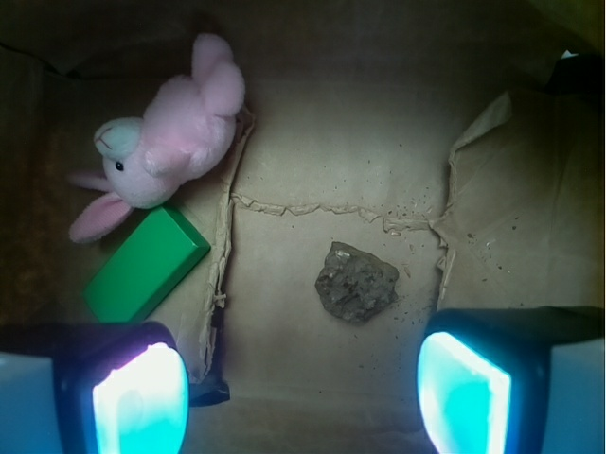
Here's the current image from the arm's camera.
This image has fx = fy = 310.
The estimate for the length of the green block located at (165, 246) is 6.6 cm.
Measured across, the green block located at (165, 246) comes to 3.1 cm.
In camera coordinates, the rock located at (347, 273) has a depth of 14.5 cm.
